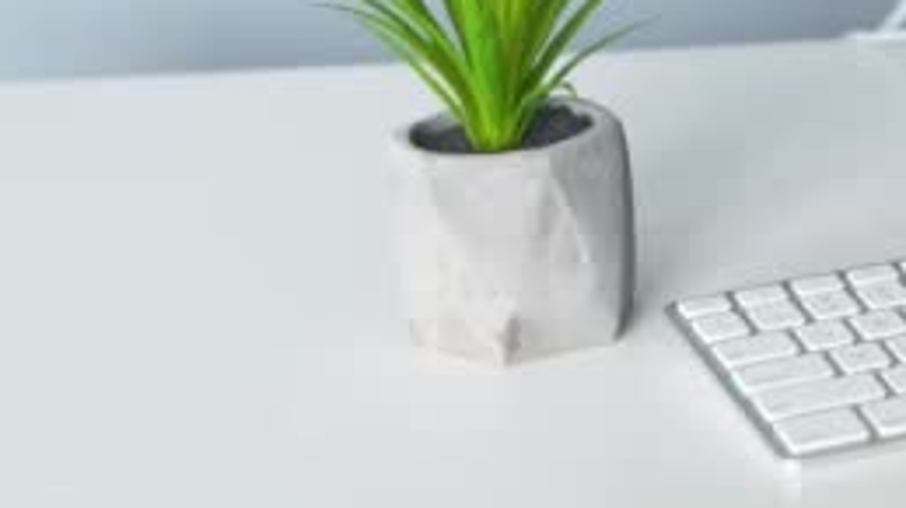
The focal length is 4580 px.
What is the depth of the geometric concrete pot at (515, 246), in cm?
130.5
